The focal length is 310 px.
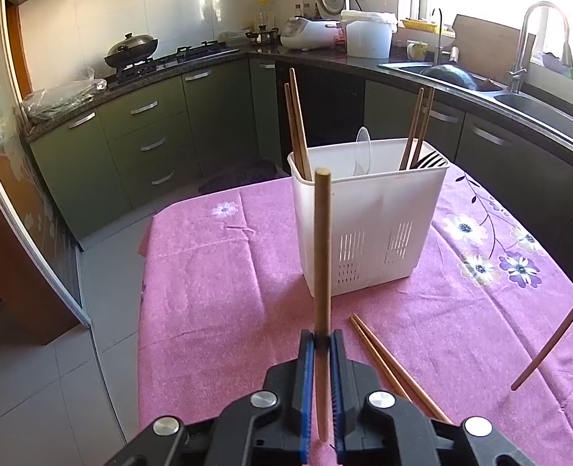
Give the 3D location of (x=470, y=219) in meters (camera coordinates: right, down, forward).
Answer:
(0.291, -0.028, 0.432)

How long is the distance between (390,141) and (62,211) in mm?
1730

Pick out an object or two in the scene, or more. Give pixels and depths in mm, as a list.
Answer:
- sink (550,120): 756 mm
- light wooden chopstick (321,246): 110 mm
- white utensil holder (368,221): 274 mm
- pink flowered cloth (222,297): 358 mm

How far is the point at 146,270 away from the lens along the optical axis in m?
0.404

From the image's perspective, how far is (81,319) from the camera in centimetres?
112.8

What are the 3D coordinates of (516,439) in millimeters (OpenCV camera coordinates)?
(217, 194, 184)

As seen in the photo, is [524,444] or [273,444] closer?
[273,444]

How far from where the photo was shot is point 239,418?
0.069m

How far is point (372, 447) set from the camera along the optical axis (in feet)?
0.199

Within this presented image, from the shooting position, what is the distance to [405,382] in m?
0.256

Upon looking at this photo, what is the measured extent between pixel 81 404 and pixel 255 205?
1.115m

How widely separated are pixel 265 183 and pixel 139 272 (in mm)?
1143

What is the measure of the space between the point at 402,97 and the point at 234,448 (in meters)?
1.038

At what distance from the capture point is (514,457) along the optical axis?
0.042m

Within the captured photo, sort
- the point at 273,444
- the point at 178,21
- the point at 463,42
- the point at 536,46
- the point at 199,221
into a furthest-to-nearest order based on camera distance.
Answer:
1. the point at 178,21
2. the point at 463,42
3. the point at 536,46
4. the point at 199,221
5. the point at 273,444

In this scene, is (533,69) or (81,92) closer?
(533,69)

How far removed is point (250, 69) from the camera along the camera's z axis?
159.4 cm

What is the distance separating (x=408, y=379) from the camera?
0.256 metres
